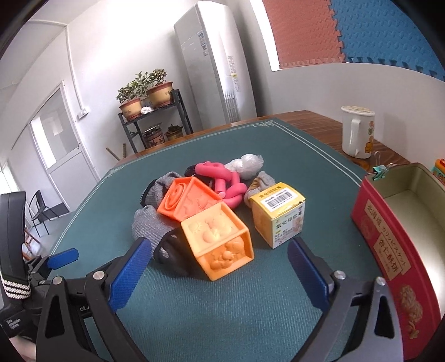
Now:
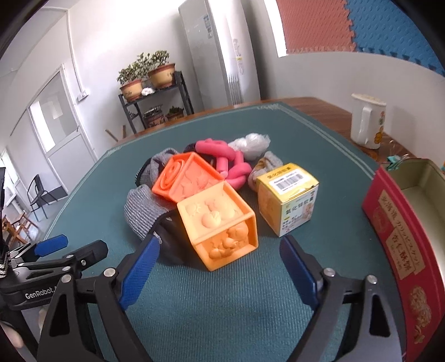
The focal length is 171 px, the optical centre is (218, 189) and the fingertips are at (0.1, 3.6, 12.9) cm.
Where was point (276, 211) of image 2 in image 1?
[268, 226]
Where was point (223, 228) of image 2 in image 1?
[221, 242]
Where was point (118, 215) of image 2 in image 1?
[125, 232]
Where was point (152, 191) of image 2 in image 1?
[157, 211]
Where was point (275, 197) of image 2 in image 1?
[266, 214]
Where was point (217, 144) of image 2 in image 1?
[215, 166]
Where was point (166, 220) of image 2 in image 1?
[172, 237]
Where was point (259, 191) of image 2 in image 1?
[253, 209]
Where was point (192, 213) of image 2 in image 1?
[194, 230]
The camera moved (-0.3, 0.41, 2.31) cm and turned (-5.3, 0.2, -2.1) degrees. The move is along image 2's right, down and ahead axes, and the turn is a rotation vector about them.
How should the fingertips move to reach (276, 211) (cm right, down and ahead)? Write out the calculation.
Match in image 1: (268, 226)
Lens distortion: small
Without the rotation = (268, 226) rotated by (5.3, -0.2, 2.1) degrees = (265, 211)
Disparity in x = 265 - 276 = -11 px
Pixels from centre = 265 - 218 = 47 px
Depth = (focal length * move right - pixels from centre * move ahead) / disparity = (171 * (-0.3) - 47 * 2.31) / (-11) = (-51.3 - 108.57) / (-11) = -159.87 / (-11) = 14.5 cm
Right of the camera ≈ 5.1 cm
Down from the camera ≈ 1.9 cm
Offset = (right, down, depth) - fingertips = (5.1, 1.9, 14.5) - (0.1, 3.6, 12.9) = (5.0, -1.7, 1.6) cm
Between the fingers? no
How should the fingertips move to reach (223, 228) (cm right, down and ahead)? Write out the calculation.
Match in image 1: (221, 242)
Lens distortion: small
Without the rotation = (221, 242) rotated by (5.3, -0.2, 2.1) degrees = (219, 225)
Disparity in x = 219 - 223 = -4 px, too small to triangulate
Estimated depth ≈ 12.8 cm
Right of the camera = (x - centre x) * depth / focal length = (223 - 218) * 12.8 / 171 = 0.4 cm
Down from the camera = (y - centre y) * depth / focal length = (228 - 189) * 12.8 / 171 = 2.9 cm
Offset = (right, down, depth) - fingertips = (0.4, 2.9, 12.8) - (0.1, 3.6, 12.9) = (0.3, -0.7, -0.1) cm
Between the fingers? yes
